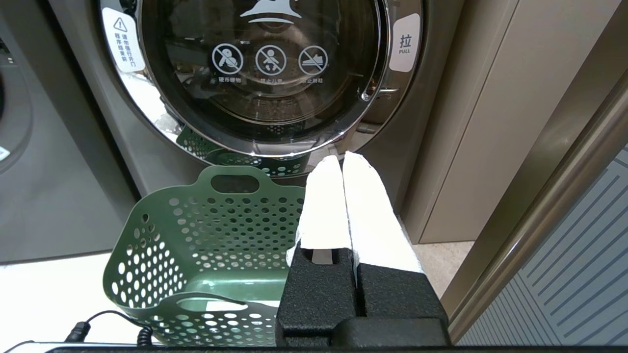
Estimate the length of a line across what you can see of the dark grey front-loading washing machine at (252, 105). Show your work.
Real span: about 65.8 cm
Edge pixels: (100, 105), (431, 105)
Span in the image = 431 - 100 = 331 px
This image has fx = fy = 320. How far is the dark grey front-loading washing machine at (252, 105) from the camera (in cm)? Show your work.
Distance from the camera = focal length * real span / span in the image = 320 * 65.8 / 331 = 63.6 cm
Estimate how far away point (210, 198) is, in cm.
68.9
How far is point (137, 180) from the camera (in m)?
0.738
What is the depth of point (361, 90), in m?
0.617
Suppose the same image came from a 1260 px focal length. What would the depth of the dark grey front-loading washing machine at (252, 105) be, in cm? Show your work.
Distance from the camera = focal length * real span / span in the image = 1260 * 65.8 / 331 = 250.5 cm
